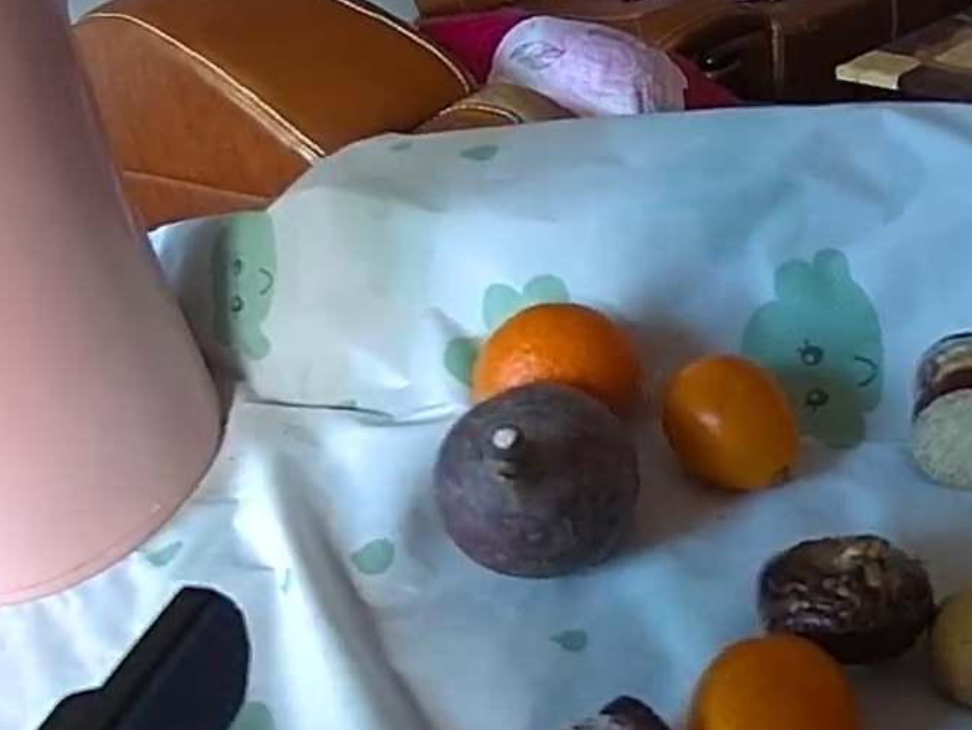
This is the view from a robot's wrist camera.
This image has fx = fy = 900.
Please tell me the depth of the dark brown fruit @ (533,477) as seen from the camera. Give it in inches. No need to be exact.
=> 8
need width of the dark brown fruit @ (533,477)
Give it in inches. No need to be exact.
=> 2
